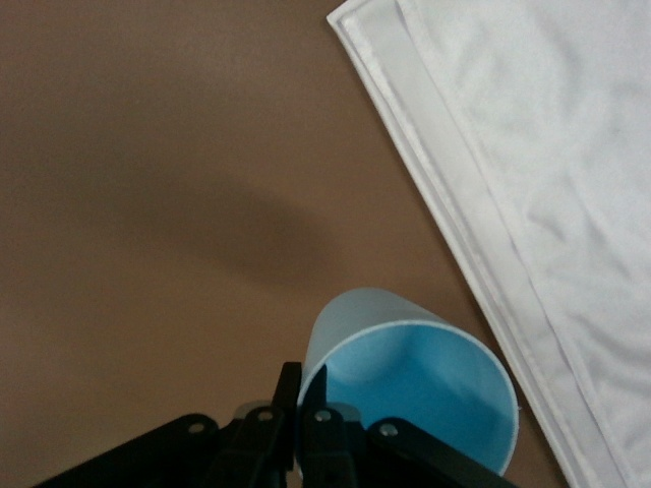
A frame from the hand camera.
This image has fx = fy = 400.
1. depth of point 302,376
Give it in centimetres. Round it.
about 15 cm
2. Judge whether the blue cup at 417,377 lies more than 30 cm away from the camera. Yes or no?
no
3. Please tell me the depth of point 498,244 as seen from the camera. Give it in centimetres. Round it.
about 31 cm
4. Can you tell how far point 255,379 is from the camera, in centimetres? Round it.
about 34 cm
